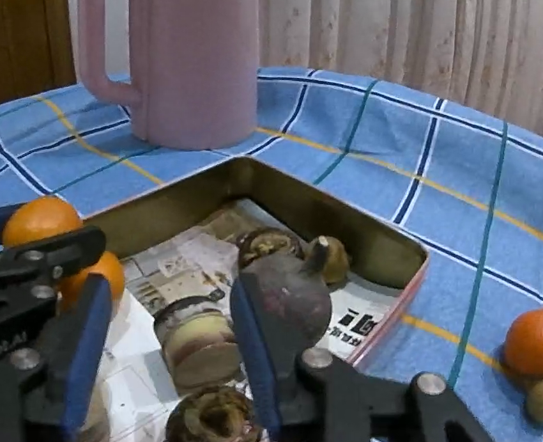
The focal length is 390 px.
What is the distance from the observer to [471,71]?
1.355 m

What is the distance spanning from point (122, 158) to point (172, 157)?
0.152 feet

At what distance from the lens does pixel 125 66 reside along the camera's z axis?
88.9 cm

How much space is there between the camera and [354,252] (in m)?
0.237

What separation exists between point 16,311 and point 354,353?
4.61 inches

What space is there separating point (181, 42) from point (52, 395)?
32.4 cm

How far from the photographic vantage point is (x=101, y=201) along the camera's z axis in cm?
27.6

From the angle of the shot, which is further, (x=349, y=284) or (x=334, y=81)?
(x=334, y=81)

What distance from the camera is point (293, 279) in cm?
17.3

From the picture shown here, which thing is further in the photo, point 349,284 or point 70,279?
point 349,284

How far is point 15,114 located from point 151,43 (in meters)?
0.173

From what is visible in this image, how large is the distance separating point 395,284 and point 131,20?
1.047 feet

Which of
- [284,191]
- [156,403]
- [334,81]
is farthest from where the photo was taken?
[334,81]

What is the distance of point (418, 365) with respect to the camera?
19.3 cm

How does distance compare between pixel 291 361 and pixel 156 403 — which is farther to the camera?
pixel 156 403

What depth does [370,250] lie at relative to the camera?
0.746 ft

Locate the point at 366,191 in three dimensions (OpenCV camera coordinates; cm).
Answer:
(8.3, -2.4, 33.1)

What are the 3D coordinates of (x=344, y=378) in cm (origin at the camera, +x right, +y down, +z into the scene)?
(1.6, 3.1, 7.4)

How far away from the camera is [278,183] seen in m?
0.260

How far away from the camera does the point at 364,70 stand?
1.192 m

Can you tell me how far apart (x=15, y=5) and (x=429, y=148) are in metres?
0.970

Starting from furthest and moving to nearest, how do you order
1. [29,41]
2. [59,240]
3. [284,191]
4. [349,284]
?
[29,41]
[284,191]
[349,284]
[59,240]

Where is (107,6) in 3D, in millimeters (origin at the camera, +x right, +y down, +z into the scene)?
(-377, -526, 785)
